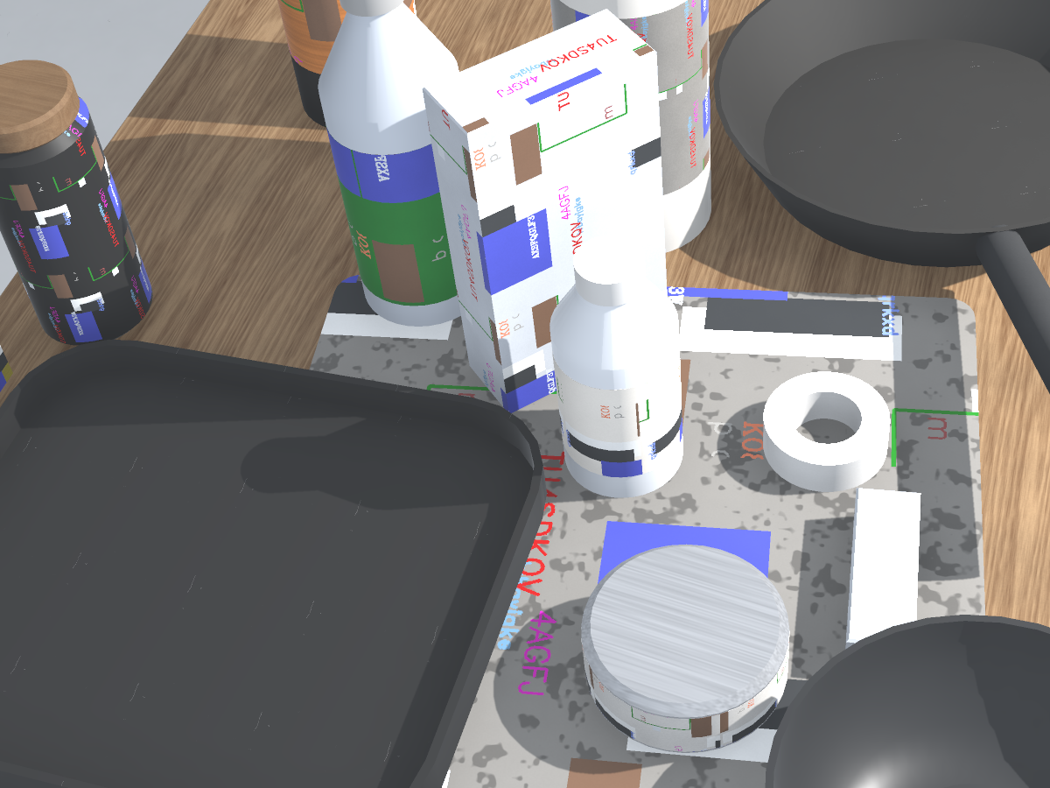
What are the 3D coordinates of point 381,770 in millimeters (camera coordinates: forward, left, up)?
(688, 59, -154)

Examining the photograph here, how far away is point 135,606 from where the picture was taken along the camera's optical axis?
2.482 ft

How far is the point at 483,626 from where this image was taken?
711 millimetres

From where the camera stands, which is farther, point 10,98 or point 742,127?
point 742,127

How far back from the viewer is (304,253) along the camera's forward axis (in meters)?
0.91

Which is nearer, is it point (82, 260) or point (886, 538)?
point (886, 538)

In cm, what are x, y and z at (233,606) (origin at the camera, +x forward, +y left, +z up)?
(75.2, 13.1, -9.5)

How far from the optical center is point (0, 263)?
2.04 metres

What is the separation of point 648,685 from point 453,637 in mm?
102

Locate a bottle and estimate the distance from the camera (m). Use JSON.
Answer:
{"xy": [618, 372], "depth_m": 0.714}

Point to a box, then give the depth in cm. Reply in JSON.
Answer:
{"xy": [543, 185], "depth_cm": 73.1}

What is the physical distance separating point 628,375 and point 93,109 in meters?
1.67

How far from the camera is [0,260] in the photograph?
2.04 m

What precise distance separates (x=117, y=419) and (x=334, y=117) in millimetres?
190

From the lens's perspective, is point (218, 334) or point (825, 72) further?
point (825, 72)

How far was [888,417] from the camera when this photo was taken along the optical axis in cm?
76.9

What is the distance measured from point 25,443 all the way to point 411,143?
0.806ft

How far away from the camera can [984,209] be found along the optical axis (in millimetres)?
879

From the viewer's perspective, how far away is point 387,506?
2.566 feet
